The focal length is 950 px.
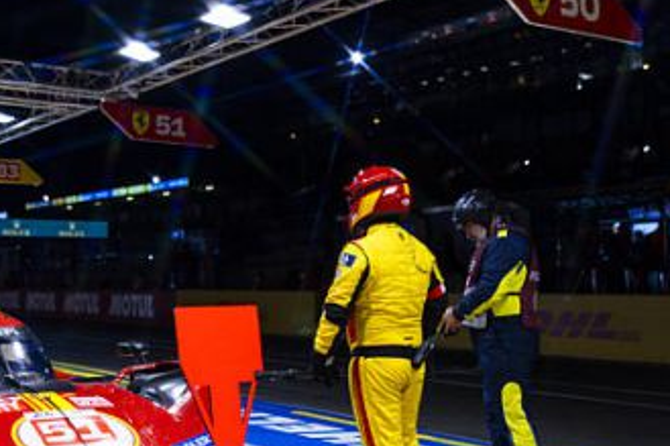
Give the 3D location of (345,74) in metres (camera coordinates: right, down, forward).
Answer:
(0.38, -6.32, 40.79)

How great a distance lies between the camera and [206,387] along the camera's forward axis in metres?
5.17

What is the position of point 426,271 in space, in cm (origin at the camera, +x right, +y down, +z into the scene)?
(49, 27, 529)

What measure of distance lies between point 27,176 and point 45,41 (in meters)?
7.86

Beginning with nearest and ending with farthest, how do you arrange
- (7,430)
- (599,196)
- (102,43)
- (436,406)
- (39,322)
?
(7,430) → (436,406) → (102,43) → (599,196) → (39,322)

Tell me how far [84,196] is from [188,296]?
989 inches

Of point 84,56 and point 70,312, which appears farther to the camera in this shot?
point 70,312

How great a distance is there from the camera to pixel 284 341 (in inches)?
948

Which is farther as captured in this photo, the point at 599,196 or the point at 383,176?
the point at 599,196

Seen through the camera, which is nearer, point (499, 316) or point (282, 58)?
point (499, 316)

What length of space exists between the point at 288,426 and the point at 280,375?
4714 millimetres

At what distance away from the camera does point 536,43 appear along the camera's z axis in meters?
35.4

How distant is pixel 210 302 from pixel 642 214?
11.6 m

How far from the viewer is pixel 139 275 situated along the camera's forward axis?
41604mm

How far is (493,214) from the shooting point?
637 cm

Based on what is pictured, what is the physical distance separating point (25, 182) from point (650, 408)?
1902cm

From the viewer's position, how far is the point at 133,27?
1871 centimetres

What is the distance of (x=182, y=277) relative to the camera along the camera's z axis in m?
36.7

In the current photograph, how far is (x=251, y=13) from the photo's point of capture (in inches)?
696

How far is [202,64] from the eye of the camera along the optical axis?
63.4 feet

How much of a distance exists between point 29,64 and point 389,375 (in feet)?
56.0

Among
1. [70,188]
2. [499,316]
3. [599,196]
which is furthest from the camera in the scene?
[70,188]

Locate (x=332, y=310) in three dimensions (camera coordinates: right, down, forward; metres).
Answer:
(-0.02, 0.45, 4.91)
